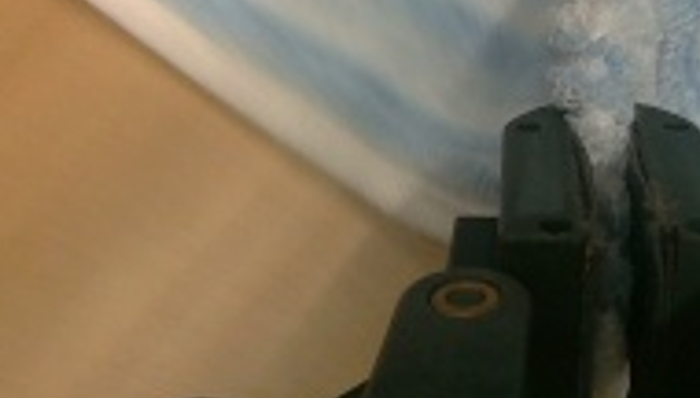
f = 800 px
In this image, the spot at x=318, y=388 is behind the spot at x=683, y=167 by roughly 48 millimetres.
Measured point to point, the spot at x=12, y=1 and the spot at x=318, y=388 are 90 millimetres apart.
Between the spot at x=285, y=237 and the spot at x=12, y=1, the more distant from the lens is the spot at x=12, y=1.
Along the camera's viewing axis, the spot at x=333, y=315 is 134 millimetres out.
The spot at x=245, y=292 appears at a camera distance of 138 millimetres.
